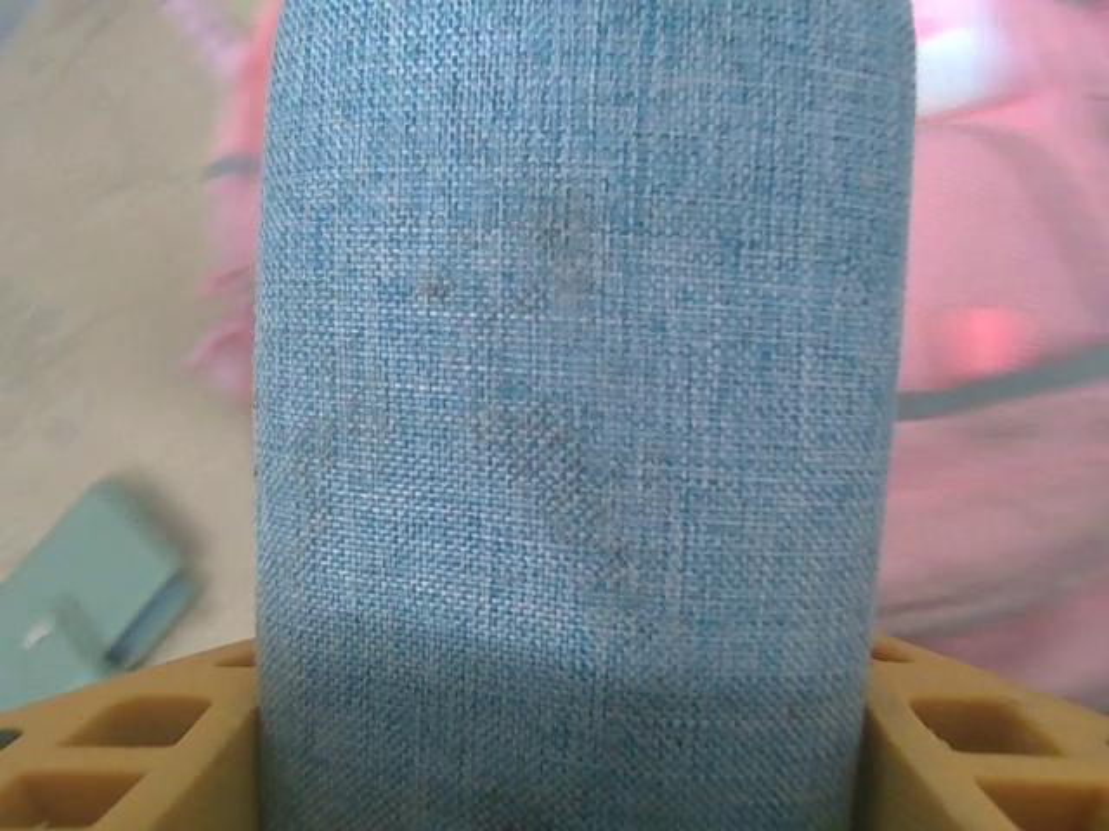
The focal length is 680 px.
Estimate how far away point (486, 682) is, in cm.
6.1
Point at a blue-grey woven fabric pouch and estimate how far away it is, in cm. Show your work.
Location: (581, 397)
Opposite edges: (255, 415), (891, 415)
Size in pixels = 891 - 255 = 636 px
Real size ≈ 6.0 cm
Depth = focal length * real size / size in pixels = 680 * 6.0 / 636 = 6.4 cm
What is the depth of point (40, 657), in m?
0.282
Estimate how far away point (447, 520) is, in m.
0.060
